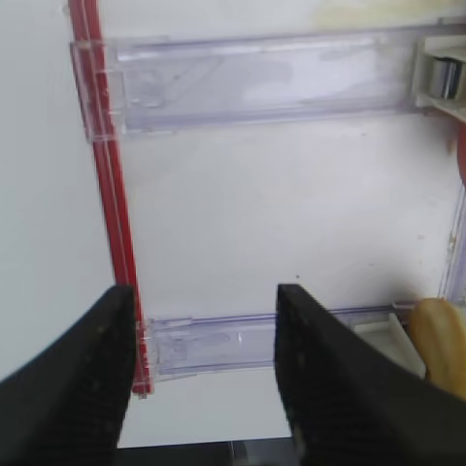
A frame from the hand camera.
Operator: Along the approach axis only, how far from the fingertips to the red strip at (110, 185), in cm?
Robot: Approximately 9.9 centimetres.
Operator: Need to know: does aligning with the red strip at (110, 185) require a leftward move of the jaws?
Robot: Yes.
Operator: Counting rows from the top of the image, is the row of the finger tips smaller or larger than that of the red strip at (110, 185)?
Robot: Larger.
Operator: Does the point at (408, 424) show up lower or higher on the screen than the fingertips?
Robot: Lower.
